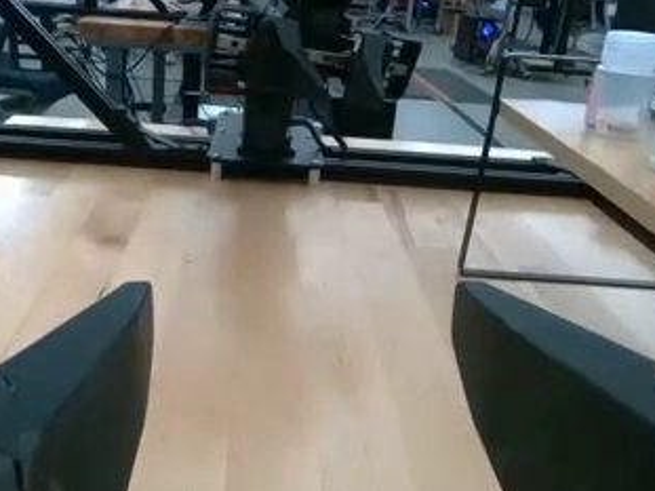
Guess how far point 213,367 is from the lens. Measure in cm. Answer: The z-distance from the camera to point 213,367 is 41 cm.
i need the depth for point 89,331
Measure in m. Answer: In camera coordinates, point 89,331 has a depth of 0.08 m.
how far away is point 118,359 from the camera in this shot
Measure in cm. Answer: Point 118,359 appears at a camera distance of 8 cm.
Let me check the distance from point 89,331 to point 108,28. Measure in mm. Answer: A string stretched from point 89,331 to point 108,28 would measure 2000 mm.
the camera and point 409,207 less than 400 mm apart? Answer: No.
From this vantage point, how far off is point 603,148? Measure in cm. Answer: Measured from the camera, point 603,148 is 41 cm away.
